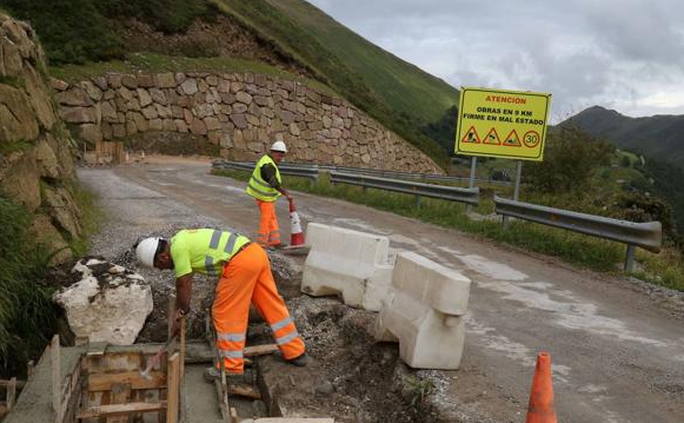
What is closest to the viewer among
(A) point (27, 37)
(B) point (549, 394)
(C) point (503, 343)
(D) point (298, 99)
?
(B) point (549, 394)

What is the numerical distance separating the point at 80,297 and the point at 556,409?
15.7 ft

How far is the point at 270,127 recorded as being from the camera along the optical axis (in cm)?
3520

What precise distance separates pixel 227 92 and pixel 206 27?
5531 mm

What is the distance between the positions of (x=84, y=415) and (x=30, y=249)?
2.16 m

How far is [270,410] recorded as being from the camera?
5641 millimetres

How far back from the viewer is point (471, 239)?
1135 centimetres

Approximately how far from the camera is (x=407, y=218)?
44.4 feet

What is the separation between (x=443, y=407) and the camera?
4685 mm

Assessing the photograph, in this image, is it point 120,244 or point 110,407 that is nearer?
point 110,407

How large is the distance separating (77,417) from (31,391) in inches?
22.5

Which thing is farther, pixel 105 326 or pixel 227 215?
pixel 227 215

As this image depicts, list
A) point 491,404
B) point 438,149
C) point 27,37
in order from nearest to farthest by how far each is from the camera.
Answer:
point 491,404, point 27,37, point 438,149

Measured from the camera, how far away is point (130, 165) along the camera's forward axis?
84.9ft

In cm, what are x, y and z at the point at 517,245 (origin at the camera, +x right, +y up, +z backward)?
(309, -60, -1092)

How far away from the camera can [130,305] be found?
22.1ft

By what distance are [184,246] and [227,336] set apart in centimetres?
96

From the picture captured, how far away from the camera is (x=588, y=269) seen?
937 centimetres

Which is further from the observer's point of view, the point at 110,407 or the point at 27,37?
the point at 27,37

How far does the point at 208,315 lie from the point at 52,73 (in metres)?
23.7

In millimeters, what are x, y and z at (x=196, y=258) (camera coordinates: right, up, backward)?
(-1339, -432, -5661)

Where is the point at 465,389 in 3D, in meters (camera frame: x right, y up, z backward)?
(0.99, -1.42, -4.97)

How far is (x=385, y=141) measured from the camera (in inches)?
1600
